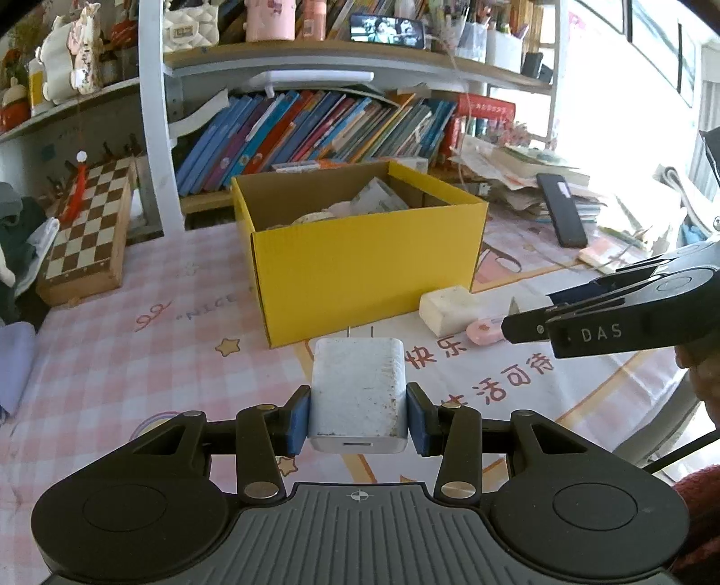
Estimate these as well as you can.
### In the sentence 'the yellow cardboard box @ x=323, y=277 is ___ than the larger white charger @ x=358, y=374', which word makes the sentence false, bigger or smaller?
Smaller

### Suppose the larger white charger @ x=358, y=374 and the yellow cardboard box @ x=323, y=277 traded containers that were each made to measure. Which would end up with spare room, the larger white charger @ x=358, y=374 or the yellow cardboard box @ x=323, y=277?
The larger white charger

